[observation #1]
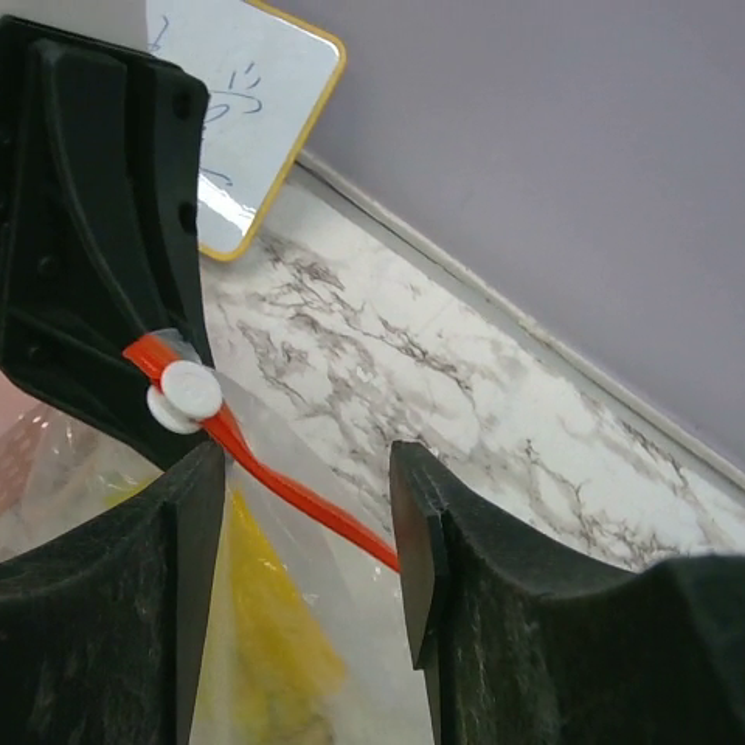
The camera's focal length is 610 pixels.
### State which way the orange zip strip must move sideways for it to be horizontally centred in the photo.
Right

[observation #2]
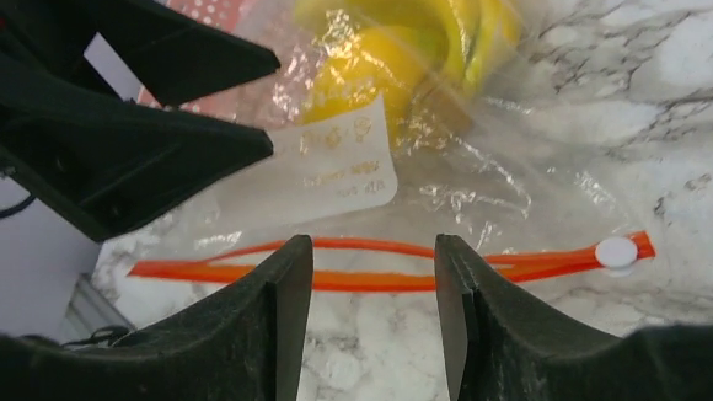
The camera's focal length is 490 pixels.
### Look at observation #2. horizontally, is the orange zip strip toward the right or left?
Right

